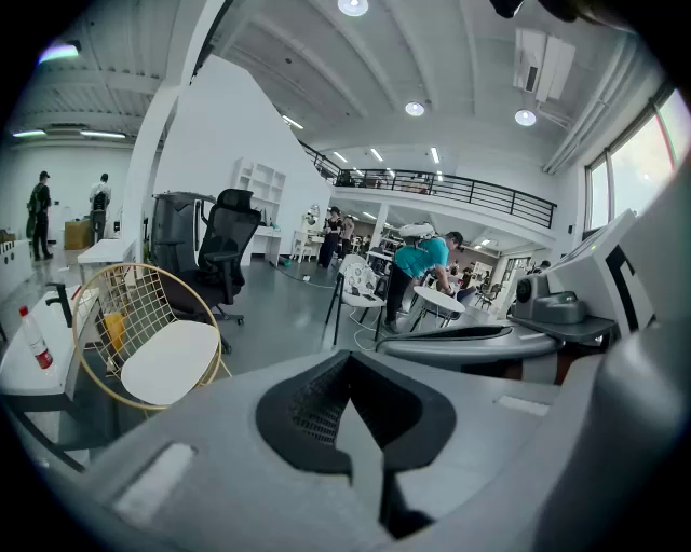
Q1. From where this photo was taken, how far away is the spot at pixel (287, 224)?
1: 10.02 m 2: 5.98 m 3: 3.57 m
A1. 3: 3.57 m

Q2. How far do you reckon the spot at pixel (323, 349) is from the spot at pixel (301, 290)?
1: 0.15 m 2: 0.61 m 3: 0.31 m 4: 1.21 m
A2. 4: 1.21 m

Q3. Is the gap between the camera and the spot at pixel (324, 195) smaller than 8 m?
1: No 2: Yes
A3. 2: Yes

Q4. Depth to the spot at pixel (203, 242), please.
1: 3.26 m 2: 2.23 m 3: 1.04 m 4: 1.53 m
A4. 3: 1.04 m

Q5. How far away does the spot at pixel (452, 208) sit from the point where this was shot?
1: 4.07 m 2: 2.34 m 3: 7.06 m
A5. 1: 4.07 m

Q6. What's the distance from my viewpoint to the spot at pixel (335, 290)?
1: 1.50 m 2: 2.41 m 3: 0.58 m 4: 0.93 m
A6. 1: 1.50 m

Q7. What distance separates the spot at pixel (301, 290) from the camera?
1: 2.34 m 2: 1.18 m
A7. 1: 2.34 m

